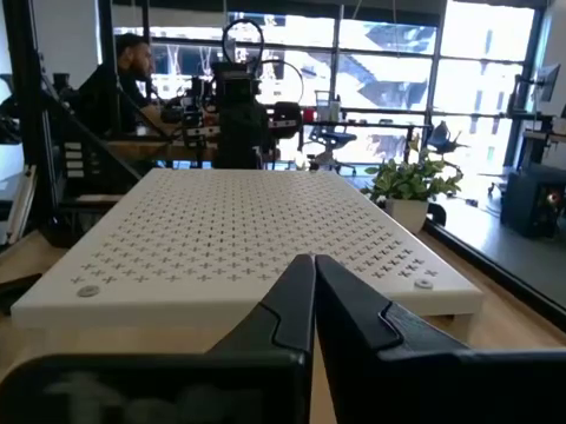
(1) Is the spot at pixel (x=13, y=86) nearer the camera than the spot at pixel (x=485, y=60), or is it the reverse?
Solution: the spot at pixel (x=13, y=86)
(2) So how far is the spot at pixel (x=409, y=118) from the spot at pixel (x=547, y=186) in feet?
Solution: 6.4 feet
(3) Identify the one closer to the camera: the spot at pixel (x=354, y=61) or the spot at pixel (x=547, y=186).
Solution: the spot at pixel (x=547, y=186)
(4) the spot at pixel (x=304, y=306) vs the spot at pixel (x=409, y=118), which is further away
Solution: the spot at pixel (x=409, y=118)
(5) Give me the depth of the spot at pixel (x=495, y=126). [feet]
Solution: 15.1 feet
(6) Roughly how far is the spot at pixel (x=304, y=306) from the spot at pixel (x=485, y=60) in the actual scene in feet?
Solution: 17.7 feet
